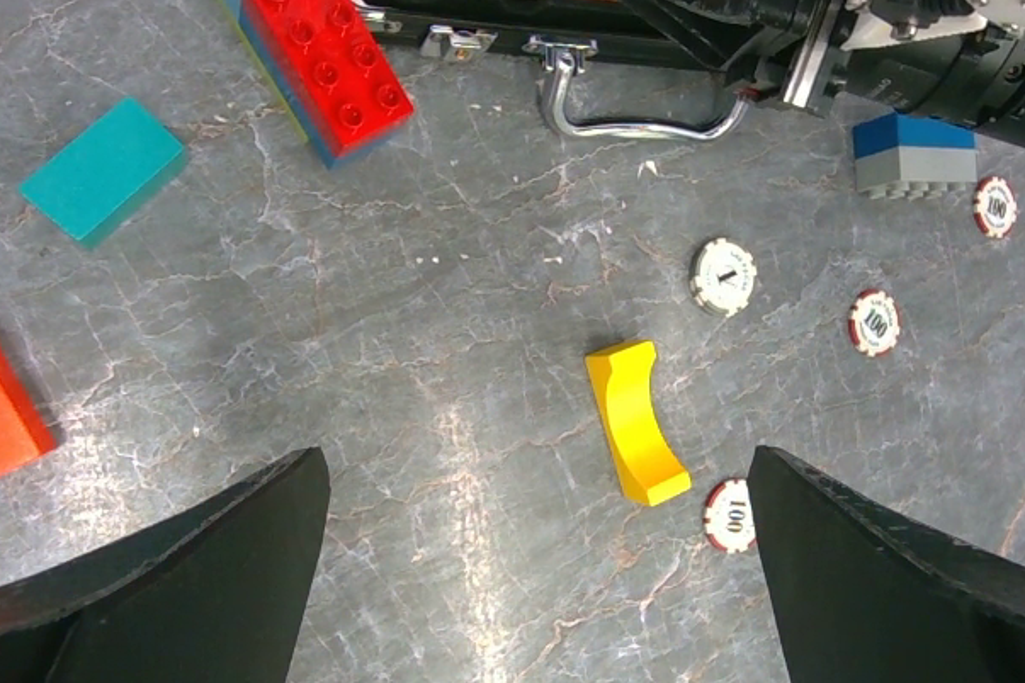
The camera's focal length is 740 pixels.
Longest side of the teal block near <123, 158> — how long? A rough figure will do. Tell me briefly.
I'd put the teal block near <123, 158> at 5 cm.
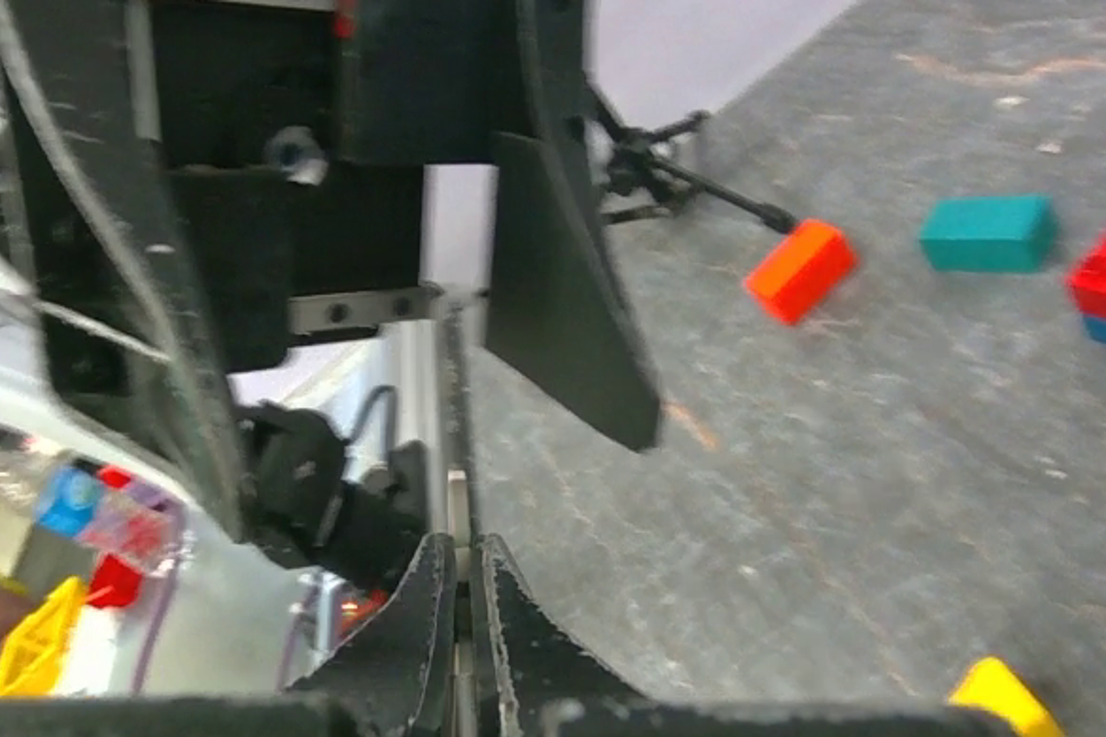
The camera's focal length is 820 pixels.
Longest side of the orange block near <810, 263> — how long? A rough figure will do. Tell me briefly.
I'd put the orange block near <810, 263> at 5 cm.
